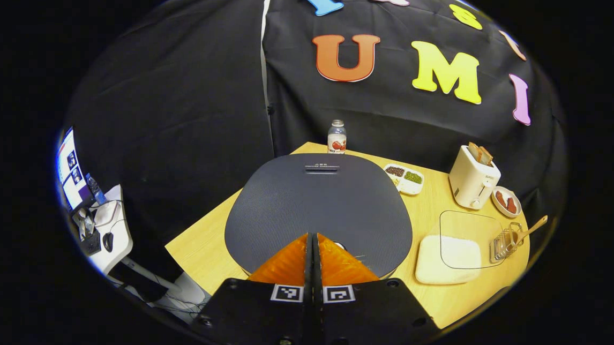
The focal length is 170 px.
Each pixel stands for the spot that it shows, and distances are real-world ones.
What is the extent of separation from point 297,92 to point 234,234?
2.662ft

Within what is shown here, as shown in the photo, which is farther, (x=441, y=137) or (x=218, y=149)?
(x=218, y=149)

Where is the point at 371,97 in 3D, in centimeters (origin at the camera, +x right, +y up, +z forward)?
(27.6, 36.9, 64.0)

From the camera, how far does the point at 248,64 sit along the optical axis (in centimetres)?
69.2

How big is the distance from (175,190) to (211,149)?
13.52 inches

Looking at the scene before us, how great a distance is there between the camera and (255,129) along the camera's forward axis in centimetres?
92.5

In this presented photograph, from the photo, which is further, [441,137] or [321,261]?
[441,137]

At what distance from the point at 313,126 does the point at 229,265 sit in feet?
2.513

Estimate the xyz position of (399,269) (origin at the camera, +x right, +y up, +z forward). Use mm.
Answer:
(181, -224, 255)

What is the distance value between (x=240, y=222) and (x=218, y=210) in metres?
0.322

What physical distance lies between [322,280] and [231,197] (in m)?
0.467

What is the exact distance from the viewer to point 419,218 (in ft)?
1.226

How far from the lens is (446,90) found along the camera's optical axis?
1.505 feet

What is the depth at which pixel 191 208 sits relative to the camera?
839 millimetres

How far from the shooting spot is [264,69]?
30.07 inches

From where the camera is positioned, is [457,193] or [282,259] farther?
[457,193]

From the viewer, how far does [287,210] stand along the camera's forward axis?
172 millimetres

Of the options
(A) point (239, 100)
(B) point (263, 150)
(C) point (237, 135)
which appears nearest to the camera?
(A) point (239, 100)

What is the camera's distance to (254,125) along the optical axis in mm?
912

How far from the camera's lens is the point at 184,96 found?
1.897ft

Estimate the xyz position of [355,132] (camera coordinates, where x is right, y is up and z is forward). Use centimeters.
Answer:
(22.6, 21.6, 75.9)

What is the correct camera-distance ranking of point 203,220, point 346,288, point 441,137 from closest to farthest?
point 346,288, point 203,220, point 441,137

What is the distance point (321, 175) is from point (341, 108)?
62.6cm
